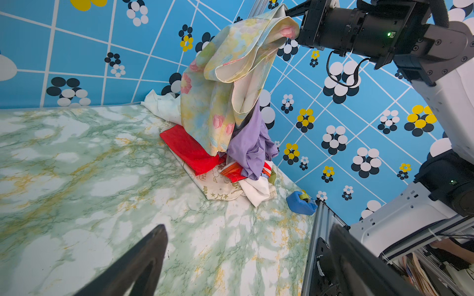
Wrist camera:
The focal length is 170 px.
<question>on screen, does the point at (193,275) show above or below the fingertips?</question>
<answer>Below.</answer>
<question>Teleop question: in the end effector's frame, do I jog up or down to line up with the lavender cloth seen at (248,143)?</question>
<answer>down</answer>
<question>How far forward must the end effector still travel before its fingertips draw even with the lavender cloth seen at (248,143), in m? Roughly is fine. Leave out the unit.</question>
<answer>0.34</answer>
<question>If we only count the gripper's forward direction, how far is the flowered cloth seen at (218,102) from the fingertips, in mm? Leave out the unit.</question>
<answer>289</answer>
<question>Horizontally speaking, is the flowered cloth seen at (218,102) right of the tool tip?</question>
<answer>No.</answer>
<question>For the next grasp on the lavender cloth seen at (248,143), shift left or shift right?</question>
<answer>right</answer>
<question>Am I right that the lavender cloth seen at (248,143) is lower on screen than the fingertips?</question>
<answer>No.</answer>
